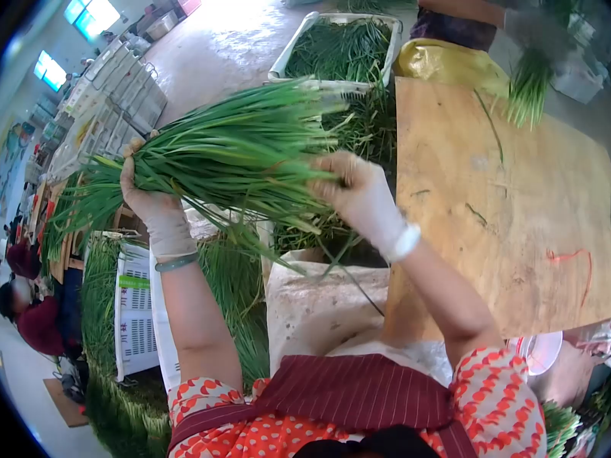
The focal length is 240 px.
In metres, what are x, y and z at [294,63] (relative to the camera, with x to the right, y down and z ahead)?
(-0.063, -0.708, 0.824)

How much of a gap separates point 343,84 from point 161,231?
731 millimetres

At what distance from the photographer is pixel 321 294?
428mm

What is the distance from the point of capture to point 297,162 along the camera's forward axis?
0.753 feet

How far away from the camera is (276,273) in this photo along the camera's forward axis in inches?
19.29

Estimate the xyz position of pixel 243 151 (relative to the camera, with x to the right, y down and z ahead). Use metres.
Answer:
(-0.061, -0.075, 0.215)

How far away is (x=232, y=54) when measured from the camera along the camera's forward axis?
5.033 feet

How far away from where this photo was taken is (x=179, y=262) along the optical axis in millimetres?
263

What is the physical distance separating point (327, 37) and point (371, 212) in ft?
3.51

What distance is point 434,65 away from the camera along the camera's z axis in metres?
0.55

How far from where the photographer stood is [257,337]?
2.225ft

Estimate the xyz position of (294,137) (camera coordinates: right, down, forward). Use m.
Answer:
(-0.016, -0.120, 0.293)

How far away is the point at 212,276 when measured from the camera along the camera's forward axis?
763mm

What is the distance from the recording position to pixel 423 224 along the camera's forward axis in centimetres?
37.4

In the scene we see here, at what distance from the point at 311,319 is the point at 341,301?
6.4 centimetres
